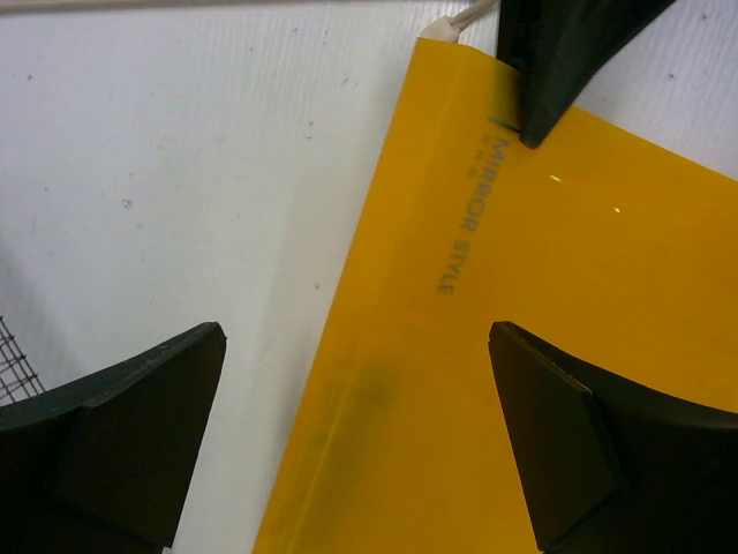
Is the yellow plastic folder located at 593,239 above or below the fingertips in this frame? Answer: above
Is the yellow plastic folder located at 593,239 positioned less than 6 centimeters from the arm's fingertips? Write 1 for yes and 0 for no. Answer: 0
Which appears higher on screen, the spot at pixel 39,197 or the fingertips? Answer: the spot at pixel 39,197
